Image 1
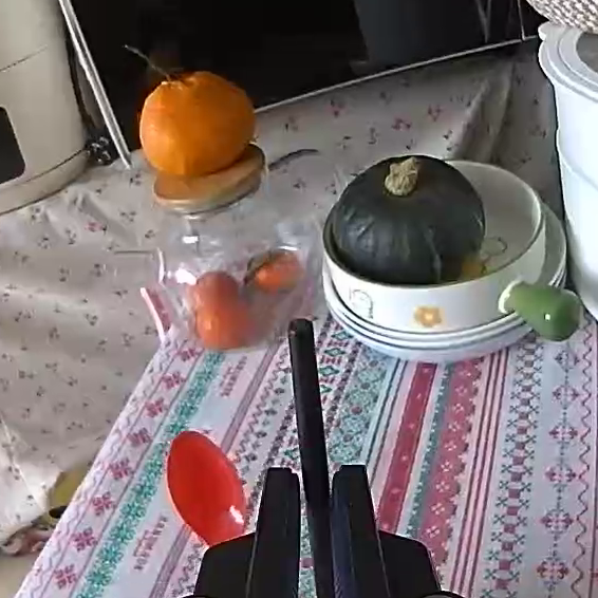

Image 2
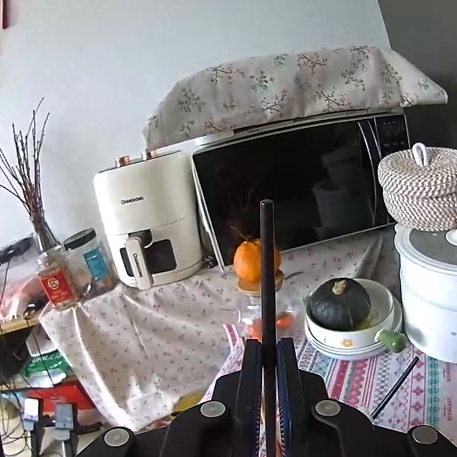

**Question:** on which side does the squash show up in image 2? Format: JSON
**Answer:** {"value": "right"}

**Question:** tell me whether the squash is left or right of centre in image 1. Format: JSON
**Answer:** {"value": "right"}

